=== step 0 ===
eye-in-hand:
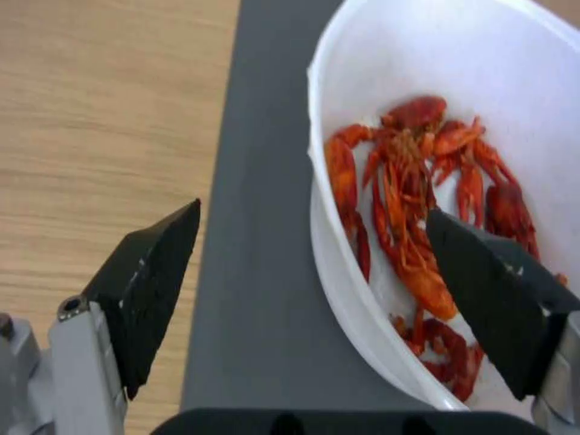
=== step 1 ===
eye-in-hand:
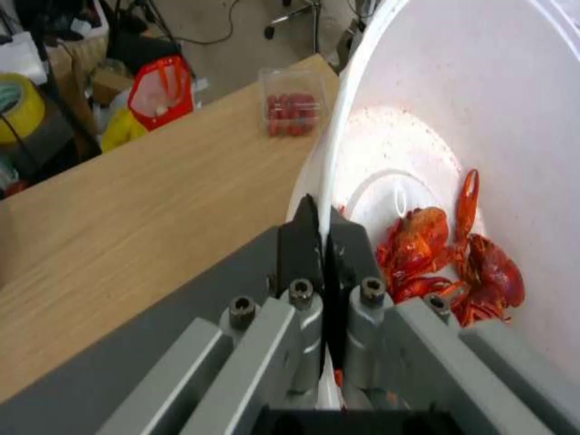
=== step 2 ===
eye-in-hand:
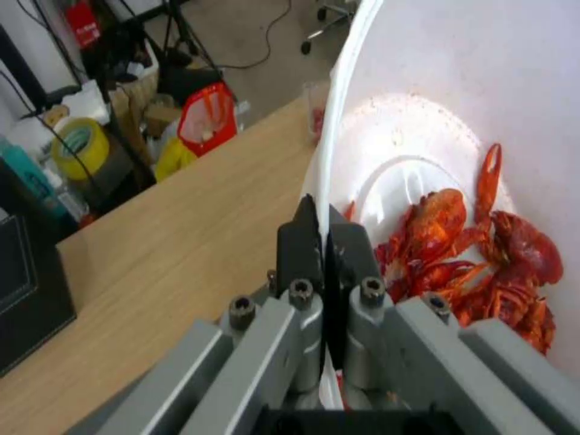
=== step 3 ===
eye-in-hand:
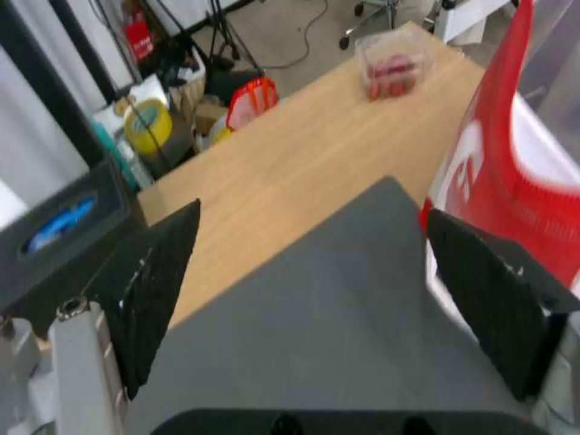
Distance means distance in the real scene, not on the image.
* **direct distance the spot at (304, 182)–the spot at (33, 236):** 431 mm
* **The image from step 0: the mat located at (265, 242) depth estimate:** 238 mm
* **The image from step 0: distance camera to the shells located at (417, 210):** 216 mm
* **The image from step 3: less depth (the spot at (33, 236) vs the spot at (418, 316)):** the spot at (418, 316)
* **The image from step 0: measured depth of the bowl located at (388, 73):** 236 mm
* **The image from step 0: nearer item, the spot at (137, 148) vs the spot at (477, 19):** the spot at (477, 19)
